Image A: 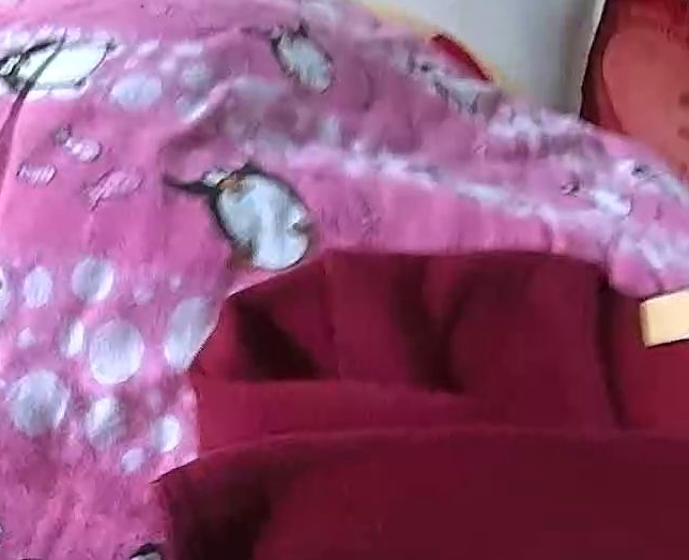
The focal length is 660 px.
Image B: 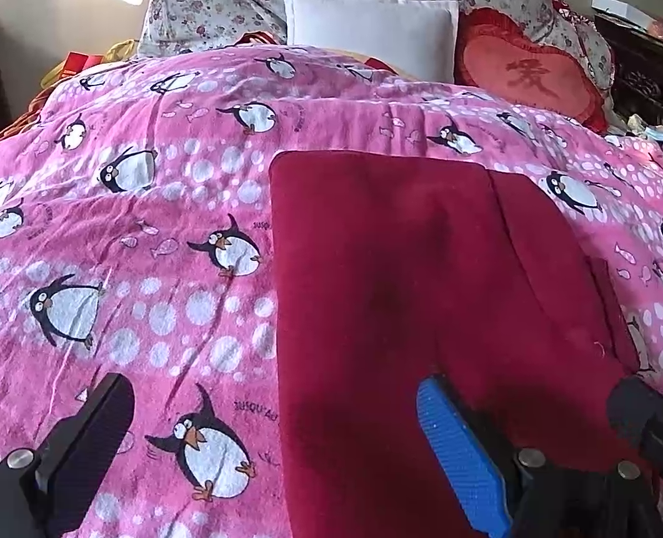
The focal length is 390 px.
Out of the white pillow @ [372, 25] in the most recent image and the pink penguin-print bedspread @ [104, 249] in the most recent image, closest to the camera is the pink penguin-print bedspread.
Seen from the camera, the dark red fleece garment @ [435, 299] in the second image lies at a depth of 17.0 centimetres.
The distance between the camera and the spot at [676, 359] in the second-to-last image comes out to 23.2 centimetres.
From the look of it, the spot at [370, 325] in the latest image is 16.0 centimetres from the camera.
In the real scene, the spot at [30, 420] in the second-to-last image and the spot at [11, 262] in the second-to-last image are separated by 5.3 centimetres, point to point.
